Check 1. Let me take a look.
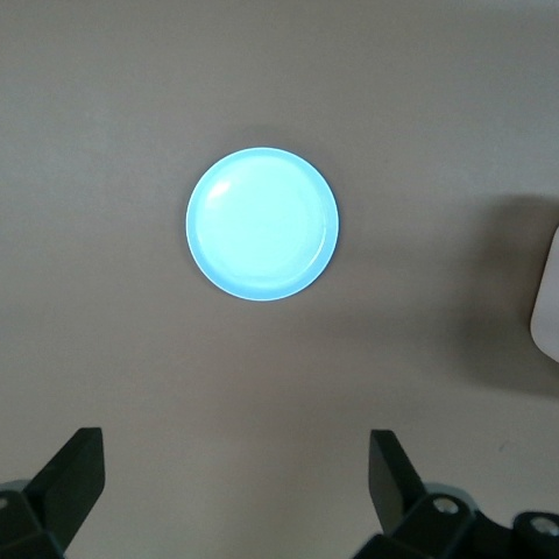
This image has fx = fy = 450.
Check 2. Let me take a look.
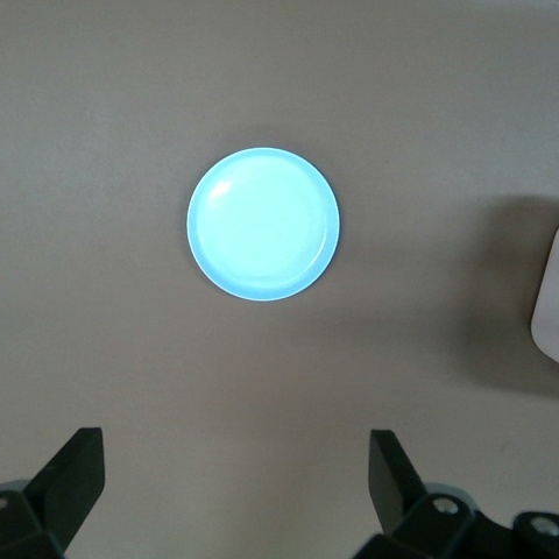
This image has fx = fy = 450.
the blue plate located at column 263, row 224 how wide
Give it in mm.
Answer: about 187 mm
